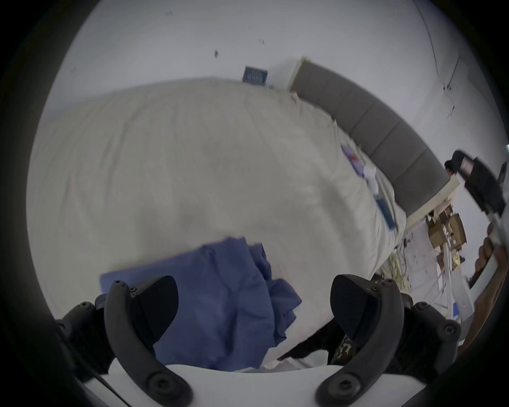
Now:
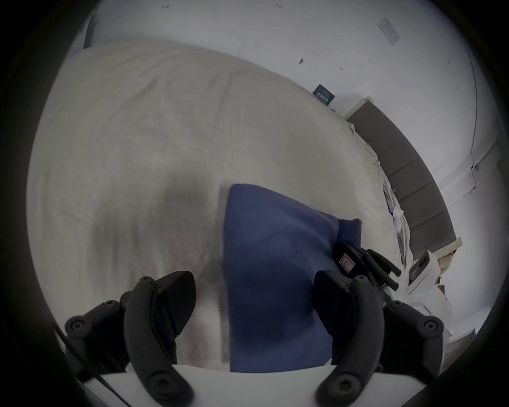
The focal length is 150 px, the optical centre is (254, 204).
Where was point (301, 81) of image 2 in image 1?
[225, 73]
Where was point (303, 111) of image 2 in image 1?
[210, 117]
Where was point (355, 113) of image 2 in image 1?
[295, 78]
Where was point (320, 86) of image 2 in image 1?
[247, 68]
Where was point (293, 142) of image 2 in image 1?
[178, 176]
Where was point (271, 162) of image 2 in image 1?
[147, 220]
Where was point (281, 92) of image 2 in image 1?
[185, 107]
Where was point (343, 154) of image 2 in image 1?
[267, 141]
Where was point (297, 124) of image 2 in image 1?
[191, 144]
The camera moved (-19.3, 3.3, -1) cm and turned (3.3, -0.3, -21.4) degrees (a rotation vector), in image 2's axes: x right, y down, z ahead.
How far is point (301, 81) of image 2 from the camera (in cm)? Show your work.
Match in image 1: (225, 73)
Lens distortion: too large to triangulate
Depth by eye: about 79.9 cm
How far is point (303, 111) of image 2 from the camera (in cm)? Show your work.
Match in image 1: (210, 117)
Lens distortion: too large to triangulate
Depth by eye: about 42.2 cm
